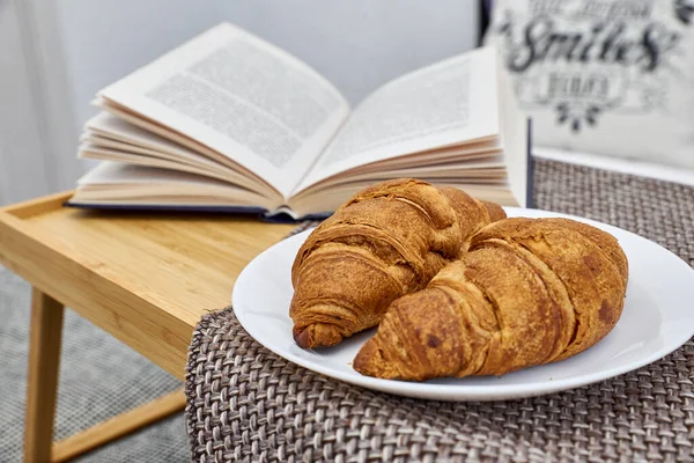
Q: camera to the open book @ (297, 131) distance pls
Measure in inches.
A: 28.5
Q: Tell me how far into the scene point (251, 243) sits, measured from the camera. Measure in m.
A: 0.640
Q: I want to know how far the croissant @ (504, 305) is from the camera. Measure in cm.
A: 44.9
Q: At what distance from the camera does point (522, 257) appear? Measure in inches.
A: 18.1
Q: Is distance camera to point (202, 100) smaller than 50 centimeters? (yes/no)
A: no
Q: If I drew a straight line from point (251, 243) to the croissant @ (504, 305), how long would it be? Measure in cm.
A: 22.5
